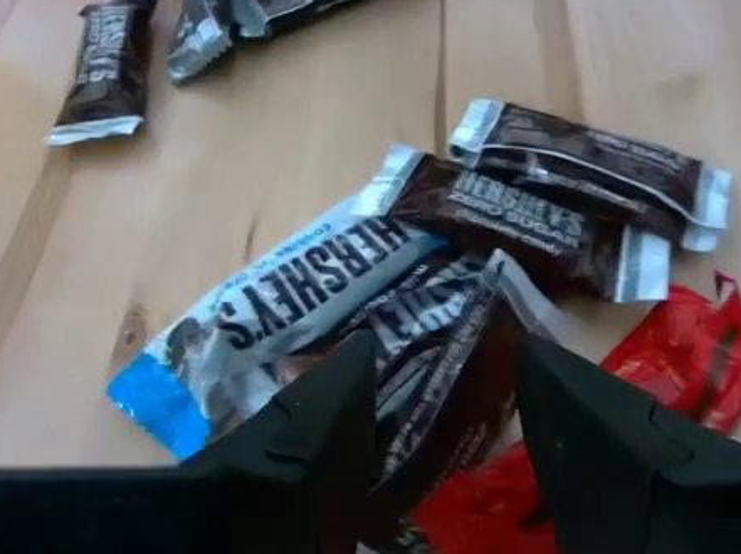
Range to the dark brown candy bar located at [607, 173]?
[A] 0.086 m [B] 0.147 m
[B]
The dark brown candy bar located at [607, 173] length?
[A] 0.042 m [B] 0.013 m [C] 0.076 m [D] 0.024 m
[C]
